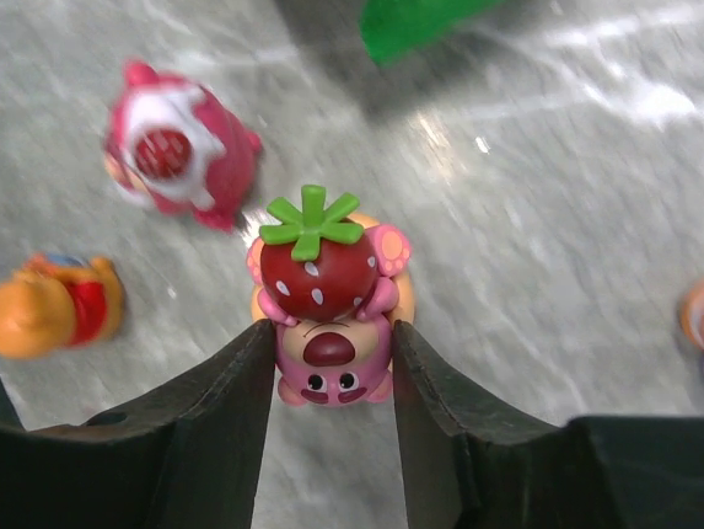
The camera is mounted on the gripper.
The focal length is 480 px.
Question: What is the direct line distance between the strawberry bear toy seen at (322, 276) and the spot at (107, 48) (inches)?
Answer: 5.1 inches.

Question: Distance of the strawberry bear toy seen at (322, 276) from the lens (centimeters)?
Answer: 11.6 centimeters.

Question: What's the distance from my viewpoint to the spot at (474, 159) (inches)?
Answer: 6.5 inches.

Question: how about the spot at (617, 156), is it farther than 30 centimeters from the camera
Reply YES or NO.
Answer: NO.

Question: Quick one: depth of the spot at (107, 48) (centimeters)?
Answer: 17.5 centimeters.

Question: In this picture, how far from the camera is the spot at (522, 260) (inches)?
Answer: 6.5 inches.

